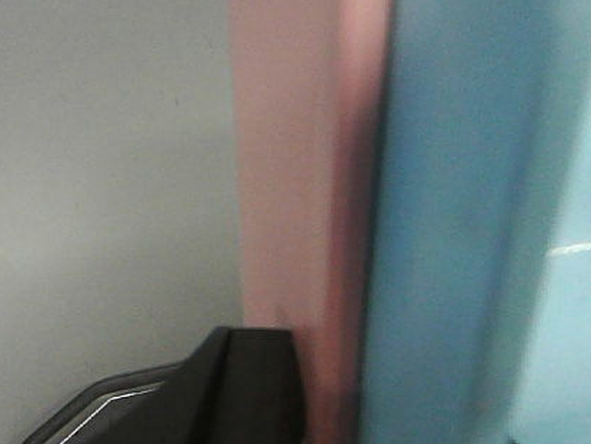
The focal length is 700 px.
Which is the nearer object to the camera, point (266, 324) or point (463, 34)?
point (463, 34)

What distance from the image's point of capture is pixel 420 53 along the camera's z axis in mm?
69

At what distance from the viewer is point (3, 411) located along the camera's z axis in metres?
0.940

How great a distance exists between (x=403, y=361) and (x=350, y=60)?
3.3cm

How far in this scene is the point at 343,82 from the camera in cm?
7.7

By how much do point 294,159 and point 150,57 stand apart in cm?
94.0

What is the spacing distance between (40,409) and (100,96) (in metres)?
0.426

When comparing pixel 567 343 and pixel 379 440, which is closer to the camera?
pixel 379 440

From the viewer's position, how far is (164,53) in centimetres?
99.9

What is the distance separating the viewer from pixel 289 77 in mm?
104

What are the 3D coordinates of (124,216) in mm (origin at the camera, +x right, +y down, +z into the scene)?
(-233, -8, 977)

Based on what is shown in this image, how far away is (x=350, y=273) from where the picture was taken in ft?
0.285

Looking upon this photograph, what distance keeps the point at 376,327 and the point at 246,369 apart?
27 mm

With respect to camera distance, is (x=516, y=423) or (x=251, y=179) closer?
(x=251, y=179)

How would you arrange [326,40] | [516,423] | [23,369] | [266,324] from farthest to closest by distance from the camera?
[23,369] → [516,423] → [266,324] → [326,40]

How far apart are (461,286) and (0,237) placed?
0.958 meters

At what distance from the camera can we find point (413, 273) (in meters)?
0.073

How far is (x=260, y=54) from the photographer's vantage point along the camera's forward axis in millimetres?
125

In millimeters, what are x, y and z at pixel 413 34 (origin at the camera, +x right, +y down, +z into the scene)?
(12, -18, 70)

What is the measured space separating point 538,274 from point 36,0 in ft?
3.365

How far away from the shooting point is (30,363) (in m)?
0.956

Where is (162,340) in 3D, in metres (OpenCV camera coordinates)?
(-0.183, 0.163, 0.978)

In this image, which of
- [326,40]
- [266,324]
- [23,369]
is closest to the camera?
[326,40]
